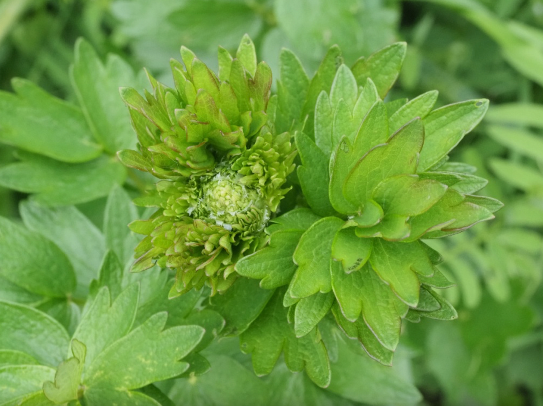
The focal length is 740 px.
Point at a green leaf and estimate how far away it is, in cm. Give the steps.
Location: (147, 353)
Edges: (85, 381), (203, 329)
Span in pixels = sqrt((203 - 85)**2 + (381 - 329)**2) = 129 px
Actual span ~ 3.2 cm
Depth = focal length * actual span / span in pixels = 740 * 3.2 / 129 = 18.4 cm
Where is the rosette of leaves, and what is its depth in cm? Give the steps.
Location: (359, 214)
Edges: (313, 379), (403, 46)
Span in pixels = sqrt((403 - 313)**2 + (379 - 46)**2) = 345 px
Actual span ~ 8.0 cm
Depth = focal length * actual span / span in pixels = 740 * 8.0 / 345 = 17.2 cm
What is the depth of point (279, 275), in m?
0.172
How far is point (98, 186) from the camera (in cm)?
23.4
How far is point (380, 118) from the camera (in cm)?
16.8
